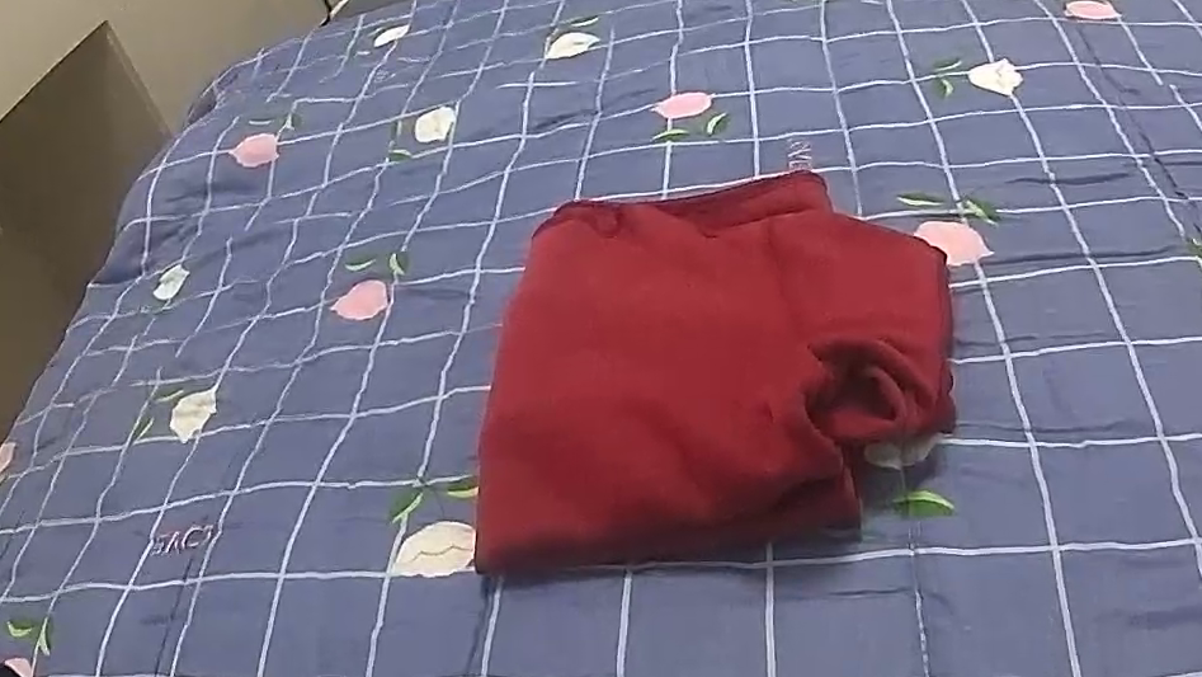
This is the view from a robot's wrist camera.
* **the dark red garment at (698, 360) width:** 232 millimetres.
